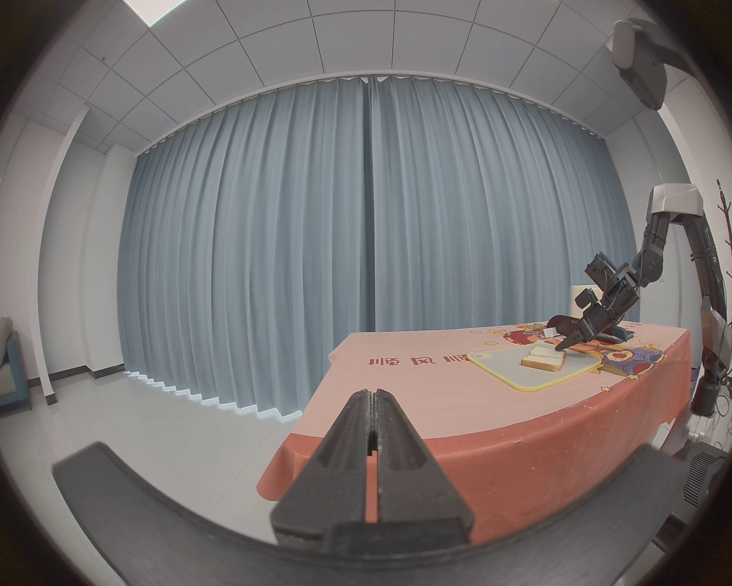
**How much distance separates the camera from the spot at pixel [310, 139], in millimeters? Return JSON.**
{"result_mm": 1225}

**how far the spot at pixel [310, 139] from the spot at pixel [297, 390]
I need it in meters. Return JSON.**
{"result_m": 1.856}

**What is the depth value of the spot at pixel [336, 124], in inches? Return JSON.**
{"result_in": 47.8}

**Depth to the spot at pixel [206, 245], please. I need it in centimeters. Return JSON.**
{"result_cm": 127.1}

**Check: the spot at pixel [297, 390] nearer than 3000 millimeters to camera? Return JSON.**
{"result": true}

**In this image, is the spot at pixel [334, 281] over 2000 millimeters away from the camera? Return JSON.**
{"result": false}

